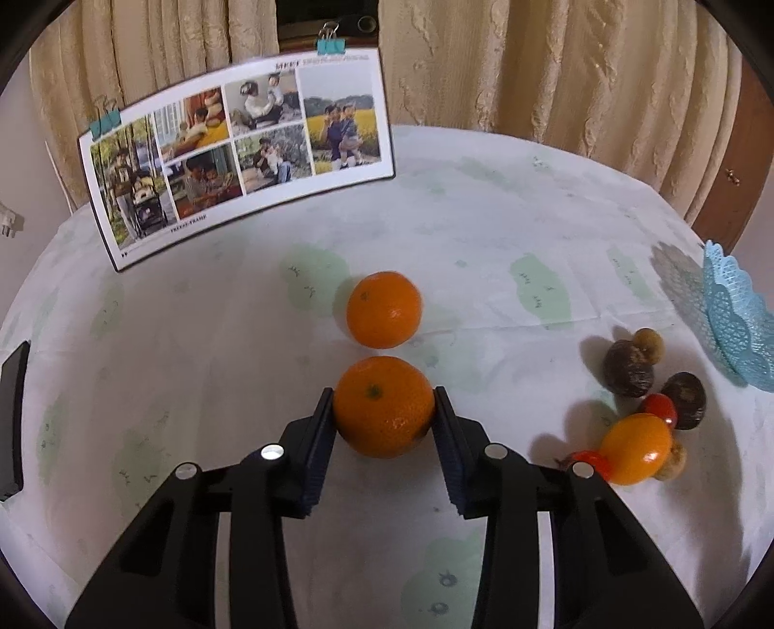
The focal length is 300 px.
Q1. Is the large round orange mandarin at (x=382, y=398)'s width under 1 in?
A1. No.

Q2. I'd like the distance from the camera to the large round orange mandarin at (x=382, y=398). Tell me briefly.
A2. Its depth is about 3.9 in.

Q3. How far off is the dark brown round fruit at (x=627, y=374) from whoever took this picture? Tell me briefly.
A3. Its depth is about 4.8 in.

